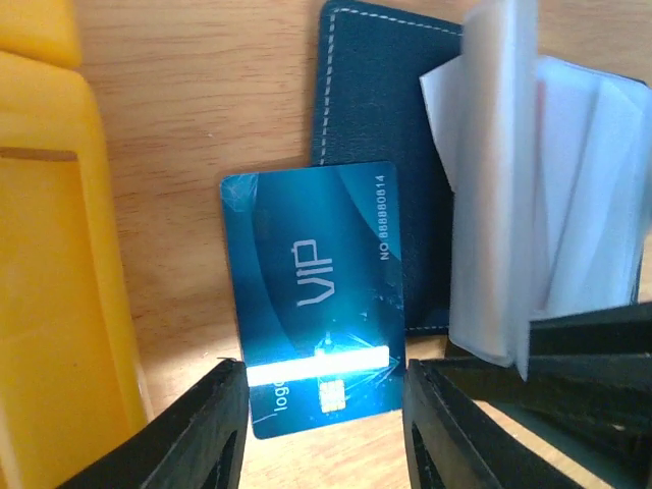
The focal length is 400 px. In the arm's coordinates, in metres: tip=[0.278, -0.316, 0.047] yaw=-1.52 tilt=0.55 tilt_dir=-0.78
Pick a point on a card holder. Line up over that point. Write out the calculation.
Card holder: pixel (374, 48)
Where the gripper would land: (284, 342)
Offset right in the image ≈ 0.029 m
Offset up in the image ≈ 0.092 m
Image right, in the arm's axes = (cos(yaw), sin(yaw)) = (cos(-1.52), sin(-1.52)) = (0.051, -0.999)
Image up, in the arm's axes = (-sin(yaw), cos(yaw)) = (0.999, 0.051)
Move = offset right * image right + offset up * image up = 0.029 * (0.051, -0.999) + 0.092 * (0.999, 0.051) = (0.093, -0.024) m
Target = tip + move = (0.278, -0.316) + (0.093, -0.024) = (0.371, -0.340) m
Distance to move = sqrt(0.093^2 + (-0.024)^2) = 0.096 m
Lined up already (within 0.02 m)? 0.096 >= 0.02, so no
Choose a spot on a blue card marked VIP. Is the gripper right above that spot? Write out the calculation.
Blue card marked VIP: pixel (313, 239)
Where the gripper would land: (284, 342)
Offset right in the image ≈ 0.008 m
Offset up in the image ≈ 0.032 m
Image right, in the arm's axes = (cos(yaw), sin(yaw)) = (cos(-1.52), sin(-1.52)) = (0.051, -0.999)
Image up, in the arm's axes = (-sin(yaw), cos(yaw)) = (0.999, 0.051)
Move = offset right * image right + offset up * image up = 0.008 * (0.051, -0.999) + 0.032 * (0.999, 0.051) = (0.032, -0.006) m
Target = tip + move = (0.278, -0.316) + (0.032, -0.006) = (0.310, -0.322) m
Distance to move = sqrt(0.032^2 + (-0.006)^2) = 0.033 m
Lined up (within 0.02 m)? 0.033 >= 0.02, so no
